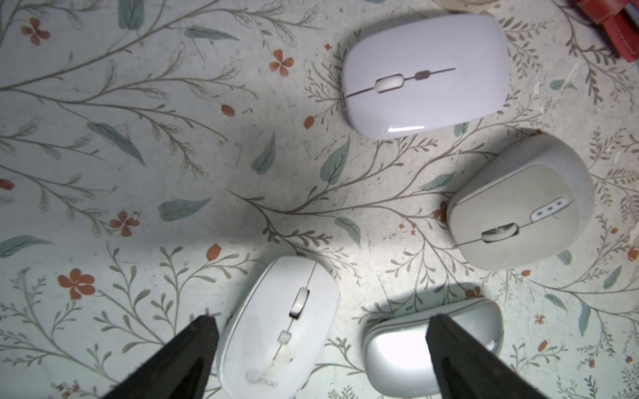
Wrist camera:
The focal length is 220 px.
Operator: If the end effector wanted to touch the white mouse seen at 427,78, how should it shift along each of its own axes?
Robot: right: 2.4 inches, up: 3.5 inches, forward: 3.0 inches
